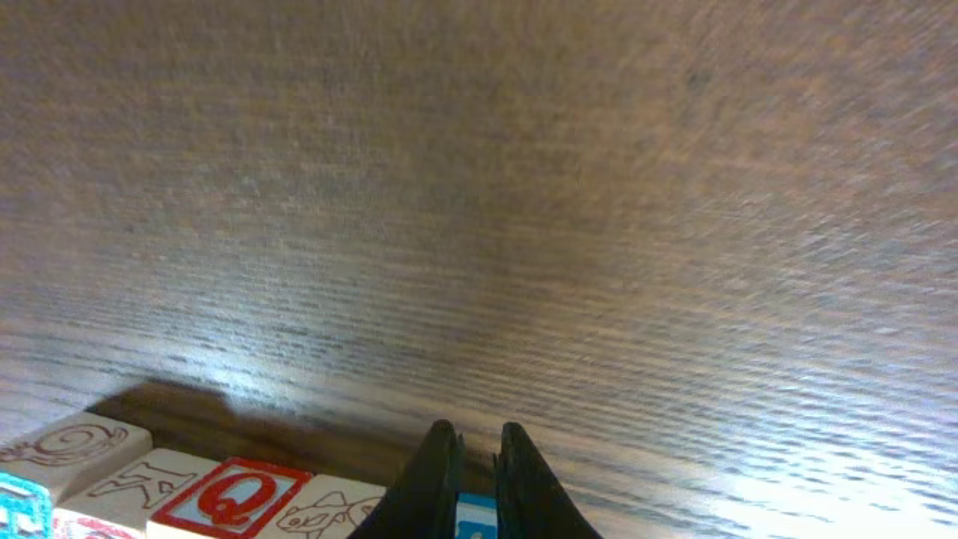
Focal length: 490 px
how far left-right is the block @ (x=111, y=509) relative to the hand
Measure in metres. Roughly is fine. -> 0.09 metres left
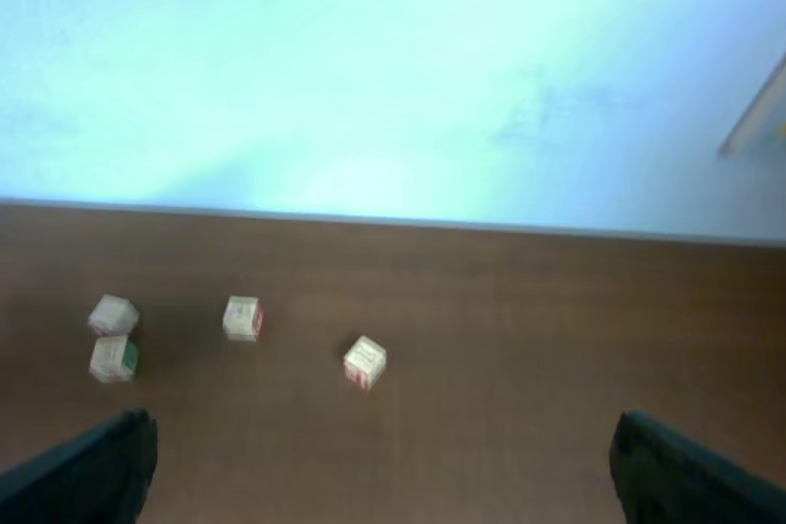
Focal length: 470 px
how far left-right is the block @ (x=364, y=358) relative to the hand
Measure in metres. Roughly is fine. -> 0.02 metres left
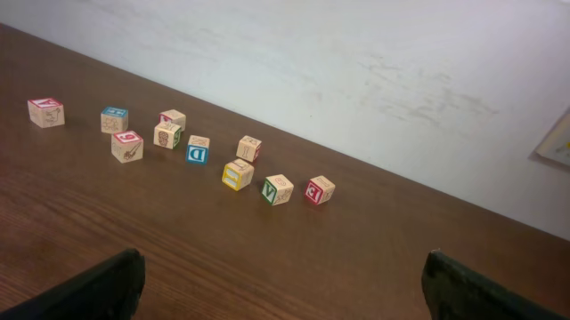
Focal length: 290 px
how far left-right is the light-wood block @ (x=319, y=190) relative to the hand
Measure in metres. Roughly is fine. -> 0.05 metres right
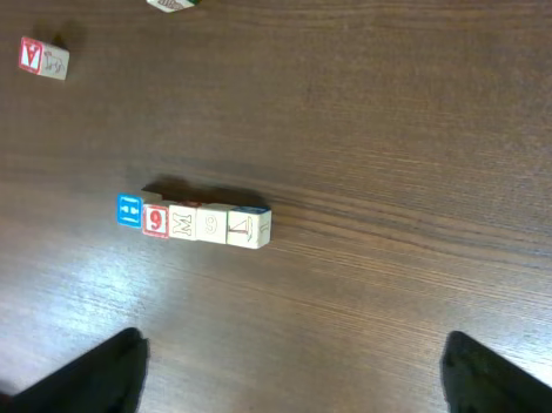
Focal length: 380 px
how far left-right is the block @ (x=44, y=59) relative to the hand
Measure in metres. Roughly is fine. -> 0.25 metres left
